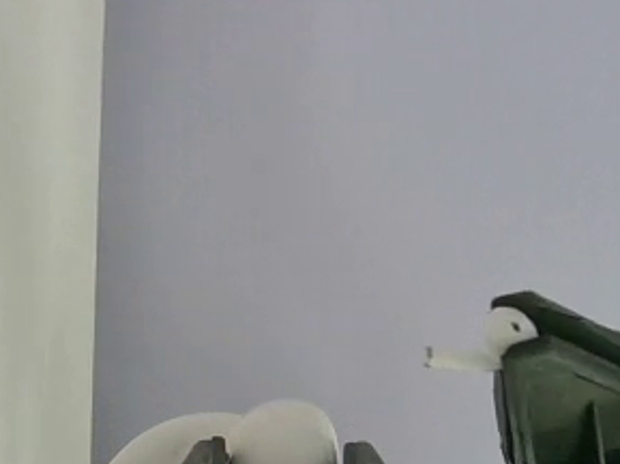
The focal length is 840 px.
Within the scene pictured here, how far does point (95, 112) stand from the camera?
672mm

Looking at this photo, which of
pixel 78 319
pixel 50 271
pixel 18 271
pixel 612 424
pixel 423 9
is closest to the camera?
pixel 612 424

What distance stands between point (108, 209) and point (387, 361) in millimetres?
288

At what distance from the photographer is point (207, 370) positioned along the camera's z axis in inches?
30.34

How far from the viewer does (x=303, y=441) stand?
14.0 cm

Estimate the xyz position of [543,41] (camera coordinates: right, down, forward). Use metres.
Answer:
(0.201, -0.161, 0.747)

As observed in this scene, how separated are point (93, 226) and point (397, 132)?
0.901 feet

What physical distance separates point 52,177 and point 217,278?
0.24m

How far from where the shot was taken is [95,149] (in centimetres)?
67.8

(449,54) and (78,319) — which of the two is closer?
(78,319)

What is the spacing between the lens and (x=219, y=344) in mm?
768

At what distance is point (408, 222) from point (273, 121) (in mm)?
149

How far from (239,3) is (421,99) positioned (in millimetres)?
176

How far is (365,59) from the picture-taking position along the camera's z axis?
29.40 inches

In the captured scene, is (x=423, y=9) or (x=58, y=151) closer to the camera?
(x=58, y=151)

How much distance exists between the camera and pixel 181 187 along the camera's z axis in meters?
0.75

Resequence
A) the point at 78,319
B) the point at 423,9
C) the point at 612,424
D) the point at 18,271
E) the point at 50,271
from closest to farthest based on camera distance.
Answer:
the point at 612,424 < the point at 18,271 < the point at 50,271 < the point at 78,319 < the point at 423,9

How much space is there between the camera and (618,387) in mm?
247

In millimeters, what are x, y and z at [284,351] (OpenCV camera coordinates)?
(-24, 111, 769)

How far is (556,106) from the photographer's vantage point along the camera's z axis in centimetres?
75.2

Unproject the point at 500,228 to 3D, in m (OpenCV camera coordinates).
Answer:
(0.171, -0.002, 0.761)

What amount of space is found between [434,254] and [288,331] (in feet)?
0.49
